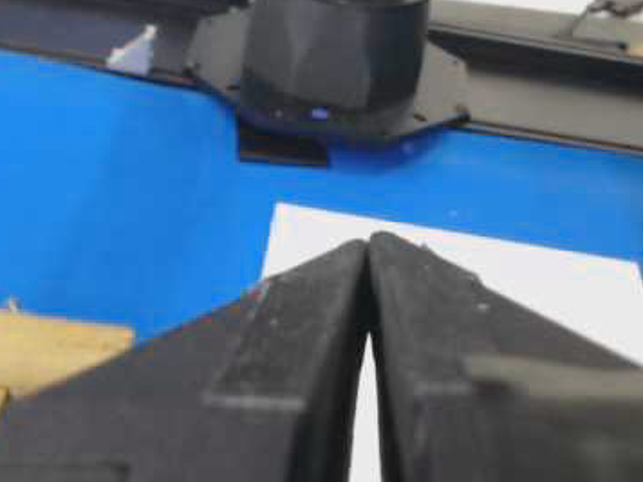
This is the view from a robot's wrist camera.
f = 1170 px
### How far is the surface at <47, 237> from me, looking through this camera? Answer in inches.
23.5 inches

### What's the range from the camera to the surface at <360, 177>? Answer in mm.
685 millimetres

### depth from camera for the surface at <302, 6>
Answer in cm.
65.2 centimetres

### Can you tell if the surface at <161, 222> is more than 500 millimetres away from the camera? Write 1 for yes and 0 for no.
1

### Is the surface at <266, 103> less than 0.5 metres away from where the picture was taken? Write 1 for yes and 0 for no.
0

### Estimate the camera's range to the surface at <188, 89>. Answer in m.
0.746 metres

